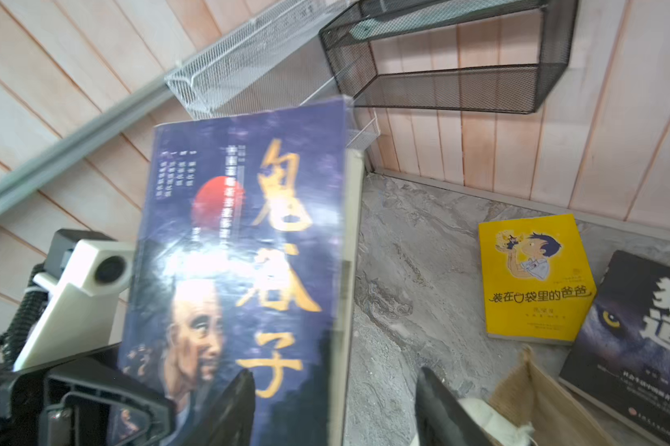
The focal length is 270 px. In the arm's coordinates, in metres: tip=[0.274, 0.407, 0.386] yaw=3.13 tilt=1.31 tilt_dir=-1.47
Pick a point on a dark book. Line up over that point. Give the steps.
Dark book: pixel (634, 366)
Where the gripper would land: below the picture
Gap right in the picture ≈ 0.235 m
Gap up in the picture ≈ 0.103 m
Picture right, in the arm's axes = (cos(yaw), sin(yaw)) = (cos(3.13), sin(3.13)) = (-1.000, 0.012)
Picture up, in the arm's axes = (-sin(yaw), cos(yaw)) = (-0.012, -1.000)
Move = gap right × picture right + gap up × picture up = 0.235 × (-1.000, 0.012) + 0.103 × (-0.012, -1.000) = (-0.236, -0.100) m
Goal = tip + move = (0.274, 0.407) + (-0.236, -0.100) = (0.038, 0.307) m
Distance to move = √((-0.236)² + (-0.100)²) = 0.256 m
Lined up before moving (within 0.02 m)? 0.256 ≥ 0.02, so no
